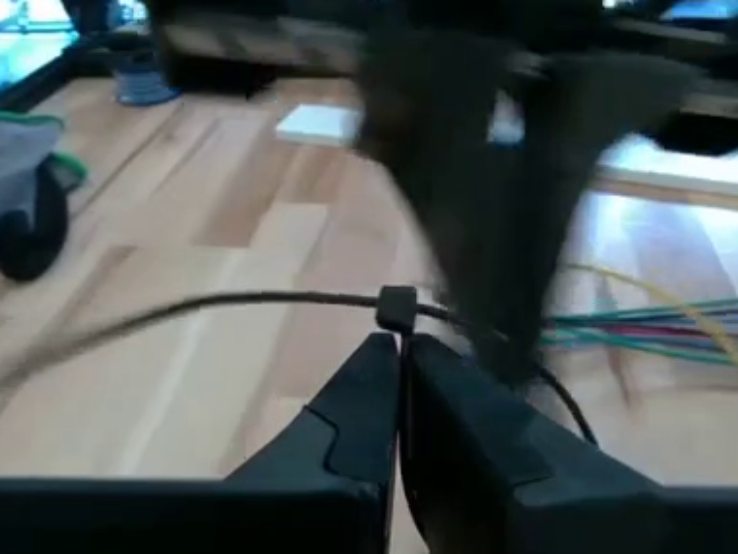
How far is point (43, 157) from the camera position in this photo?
0.421m

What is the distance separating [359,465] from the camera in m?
0.062

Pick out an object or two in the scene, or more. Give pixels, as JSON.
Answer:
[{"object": "thin black zip tie", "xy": [246, 297]}]

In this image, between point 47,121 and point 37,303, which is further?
point 47,121

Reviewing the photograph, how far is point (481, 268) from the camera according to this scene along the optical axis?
0.138 metres

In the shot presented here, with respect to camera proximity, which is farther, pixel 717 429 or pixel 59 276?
pixel 59 276

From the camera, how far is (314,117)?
493mm

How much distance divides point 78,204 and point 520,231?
1.180 ft

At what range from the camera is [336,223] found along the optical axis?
38.1 centimetres

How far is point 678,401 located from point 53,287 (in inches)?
12.51

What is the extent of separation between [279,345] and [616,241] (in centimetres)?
19.7

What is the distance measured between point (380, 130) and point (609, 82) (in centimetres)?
5.4

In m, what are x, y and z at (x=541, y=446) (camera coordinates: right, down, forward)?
(0.018, 0.018, 0.067)

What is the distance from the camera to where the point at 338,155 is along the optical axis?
45.0cm

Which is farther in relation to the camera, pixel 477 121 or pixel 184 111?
pixel 184 111

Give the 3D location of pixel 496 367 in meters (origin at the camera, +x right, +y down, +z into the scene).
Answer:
(0.027, 0.019, 0.137)

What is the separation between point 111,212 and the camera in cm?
40.5

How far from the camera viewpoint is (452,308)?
0.145 meters
